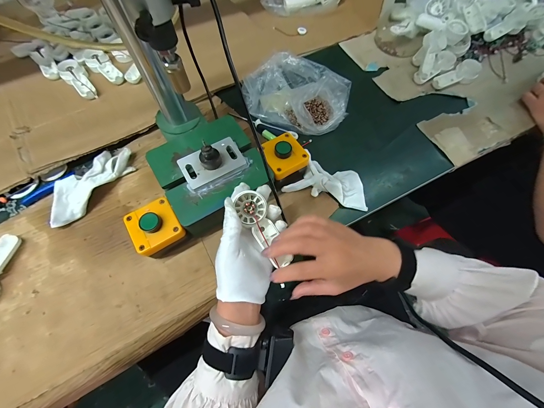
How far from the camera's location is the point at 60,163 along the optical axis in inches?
16.75

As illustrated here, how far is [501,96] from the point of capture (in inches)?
20.80

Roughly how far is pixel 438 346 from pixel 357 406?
0.334 ft

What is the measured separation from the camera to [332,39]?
2.012ft

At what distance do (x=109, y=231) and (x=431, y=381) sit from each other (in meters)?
0.469

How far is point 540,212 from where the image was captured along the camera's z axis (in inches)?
17.81

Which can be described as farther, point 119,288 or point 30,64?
point 30,64

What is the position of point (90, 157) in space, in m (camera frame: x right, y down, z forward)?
(-0.351, -0.091, 0.461)

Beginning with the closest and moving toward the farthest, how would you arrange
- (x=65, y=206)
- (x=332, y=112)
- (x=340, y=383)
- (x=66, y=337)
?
(x=340, y=383) < (x=66, y=337) < (x=65, y=206) < (x=332, y=112)

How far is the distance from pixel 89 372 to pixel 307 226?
362 mm

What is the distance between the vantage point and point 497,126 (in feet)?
1.615

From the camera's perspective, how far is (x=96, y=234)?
1.309ft

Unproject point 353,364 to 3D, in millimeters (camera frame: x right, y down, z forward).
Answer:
(88, 172, 255)

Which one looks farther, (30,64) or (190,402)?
(30,64)

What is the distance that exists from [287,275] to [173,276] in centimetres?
20.0

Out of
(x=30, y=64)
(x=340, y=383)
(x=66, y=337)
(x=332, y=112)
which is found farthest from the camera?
(x=30, y=64)

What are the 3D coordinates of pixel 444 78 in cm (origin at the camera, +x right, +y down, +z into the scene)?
(39.3, -28.6, 54.2)

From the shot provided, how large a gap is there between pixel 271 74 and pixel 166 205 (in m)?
0.348

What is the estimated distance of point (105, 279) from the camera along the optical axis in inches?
14.67

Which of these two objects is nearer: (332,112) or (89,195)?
(89,195)

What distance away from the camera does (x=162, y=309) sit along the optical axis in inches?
14.10

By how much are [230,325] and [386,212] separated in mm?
1081

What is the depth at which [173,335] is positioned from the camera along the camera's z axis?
37.2cm
